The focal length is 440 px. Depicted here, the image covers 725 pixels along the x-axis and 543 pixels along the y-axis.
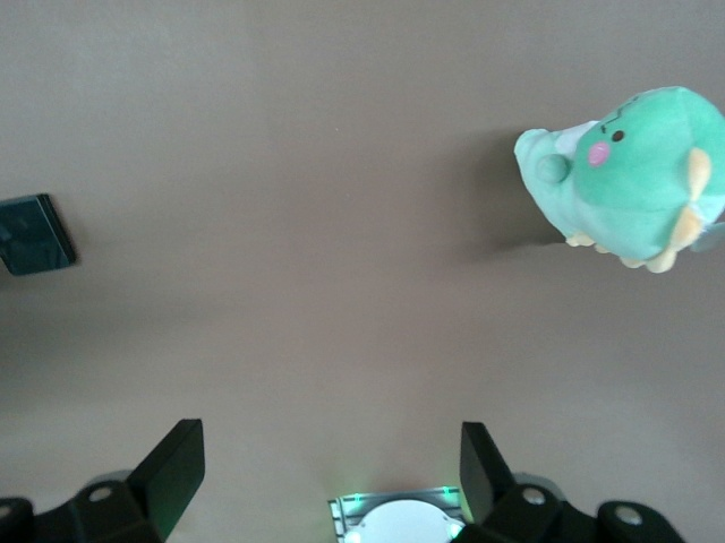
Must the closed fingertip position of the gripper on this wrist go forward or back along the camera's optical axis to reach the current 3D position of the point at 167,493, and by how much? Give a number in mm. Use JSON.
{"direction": "back", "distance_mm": 42}

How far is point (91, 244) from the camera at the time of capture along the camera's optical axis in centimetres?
49.7

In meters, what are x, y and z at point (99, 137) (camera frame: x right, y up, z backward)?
(-0.276, 0.141, -0.451)

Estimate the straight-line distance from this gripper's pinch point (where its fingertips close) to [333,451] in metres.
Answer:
0.50

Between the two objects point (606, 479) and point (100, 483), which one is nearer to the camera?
point (100, 483)

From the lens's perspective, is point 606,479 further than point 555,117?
Yes

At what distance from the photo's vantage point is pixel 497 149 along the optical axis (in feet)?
1.50

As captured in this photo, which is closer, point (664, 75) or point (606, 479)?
point (664, 75)

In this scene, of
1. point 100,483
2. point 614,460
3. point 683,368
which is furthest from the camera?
point 614,460

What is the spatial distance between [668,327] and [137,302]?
65.3 cm

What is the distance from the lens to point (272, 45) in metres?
0.42

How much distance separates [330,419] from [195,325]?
0.22m

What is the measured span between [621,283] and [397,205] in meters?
0.28

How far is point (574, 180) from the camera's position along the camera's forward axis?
0.35 m

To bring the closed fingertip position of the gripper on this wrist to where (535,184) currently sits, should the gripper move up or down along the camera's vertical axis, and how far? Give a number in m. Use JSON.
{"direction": "up", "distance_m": 0.144}

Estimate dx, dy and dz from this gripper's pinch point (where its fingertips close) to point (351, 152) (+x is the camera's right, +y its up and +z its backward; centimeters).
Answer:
(-0.3, 18.6, -29.4)

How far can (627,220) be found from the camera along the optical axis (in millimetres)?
314

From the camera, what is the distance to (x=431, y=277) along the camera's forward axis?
0.51m

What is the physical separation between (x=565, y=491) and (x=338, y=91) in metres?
0.64

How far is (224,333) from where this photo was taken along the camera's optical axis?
0.54 meters

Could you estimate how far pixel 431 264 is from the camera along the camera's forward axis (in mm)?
507

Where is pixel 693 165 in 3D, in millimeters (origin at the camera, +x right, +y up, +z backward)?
(215, 70, -284)

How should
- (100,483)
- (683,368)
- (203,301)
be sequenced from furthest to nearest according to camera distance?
1. (683,368)
2. (203,301)
3. (100,483)

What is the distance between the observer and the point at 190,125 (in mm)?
446

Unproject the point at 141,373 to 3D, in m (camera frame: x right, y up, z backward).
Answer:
(-0.292, -0.131, -0.566)

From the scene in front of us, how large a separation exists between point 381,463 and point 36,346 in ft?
1.58

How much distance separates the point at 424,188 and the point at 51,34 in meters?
0.39
